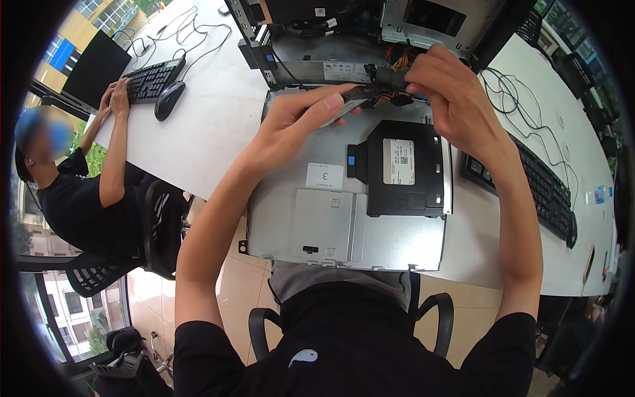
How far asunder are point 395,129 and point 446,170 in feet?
0.307

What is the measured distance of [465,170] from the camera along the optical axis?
10.17 inches

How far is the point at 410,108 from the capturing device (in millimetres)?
259

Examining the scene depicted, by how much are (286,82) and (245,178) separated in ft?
0.580

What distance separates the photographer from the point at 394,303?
16.39 inches

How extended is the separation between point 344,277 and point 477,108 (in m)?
0.442

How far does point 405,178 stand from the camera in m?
0.257

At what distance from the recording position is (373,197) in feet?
0.858

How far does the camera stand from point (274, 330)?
1.555ft

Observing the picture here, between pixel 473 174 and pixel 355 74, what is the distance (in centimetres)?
24.0

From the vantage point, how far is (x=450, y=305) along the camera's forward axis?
0.417 metres

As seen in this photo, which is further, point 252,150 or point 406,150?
point 406,150

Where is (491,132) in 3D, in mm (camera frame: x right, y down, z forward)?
(164, -62, 137)

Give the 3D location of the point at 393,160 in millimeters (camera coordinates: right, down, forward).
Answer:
(98, -50, 259)

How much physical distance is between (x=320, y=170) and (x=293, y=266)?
334mm

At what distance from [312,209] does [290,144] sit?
102mm

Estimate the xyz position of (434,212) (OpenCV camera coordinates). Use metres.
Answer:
(0.157, 0.021, 0.250)

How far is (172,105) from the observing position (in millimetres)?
329

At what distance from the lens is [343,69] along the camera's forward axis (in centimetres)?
25.0
